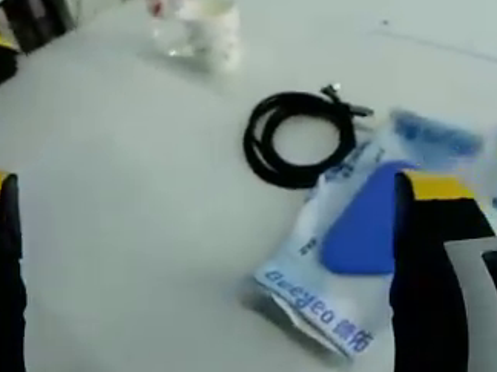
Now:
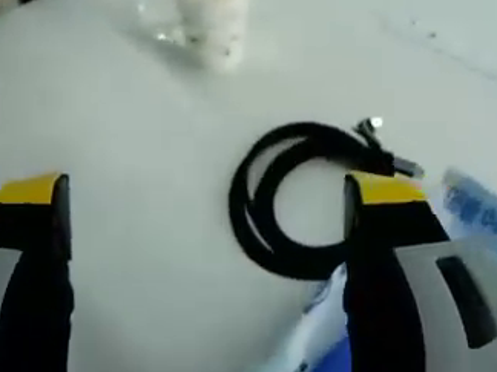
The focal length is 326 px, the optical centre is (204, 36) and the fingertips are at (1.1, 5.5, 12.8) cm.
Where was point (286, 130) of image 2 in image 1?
[274, 99]
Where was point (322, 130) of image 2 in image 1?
[300, 96]
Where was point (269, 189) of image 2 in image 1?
[269, 134]
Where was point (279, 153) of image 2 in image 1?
[273, 113]
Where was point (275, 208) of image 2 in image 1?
[274, 145]
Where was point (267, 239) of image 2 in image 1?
[272, 164]
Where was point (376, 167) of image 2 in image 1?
[340, 115]
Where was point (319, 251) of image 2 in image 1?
[309, 168]
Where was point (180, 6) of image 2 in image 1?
[187, 28]
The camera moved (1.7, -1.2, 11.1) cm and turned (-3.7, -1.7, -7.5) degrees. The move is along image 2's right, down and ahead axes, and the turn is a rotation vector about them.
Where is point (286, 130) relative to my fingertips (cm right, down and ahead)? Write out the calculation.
In image 1: (274, 99)
Lens distortion: small
Without the rotation = (274, 99) rotated by (3.7, 1.7, 7.5) degrees = (276, 87)
Parallax in y = 87 − 130 = -43 px
Pixels from centre = 87 − 36 = 51 px
Depth = (focal length × move down − pixels from centre × move ahead) / parallax = (326 × (-1.2) − 51 × 11.1) / (-43) = (-391.2 − 566.1) / (-43) = -957.3 / (-43) = 22.3 cm
Right of the camera ≈ 5.9 cm
Down from the camera ≈ 6.8 cm
Offset = (right, down, depth) − fingertips = (5.9, 6.8, 22.3) − (1.1, 5.5, 12.8) = (4.8, 1.3, 9.5) cm
Would the fingertips close on that exact spot? no
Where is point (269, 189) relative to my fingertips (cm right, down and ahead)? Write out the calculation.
In image 1: (269, 134)
Lens distortion: too large to triangulate
Estimated depth ≈ 17.6 cm
Right of the camera ≈ 3.9 cm
Down from the camera ≈ 9.1 cm
Offset = (right, down, depth) − fingertips = (3.9, 9.1, 17.6) − (1.1, 5.5, 12.8) = (2.8, 3.6, 4.8) cm
Would the fingertips close on that exact spot? no
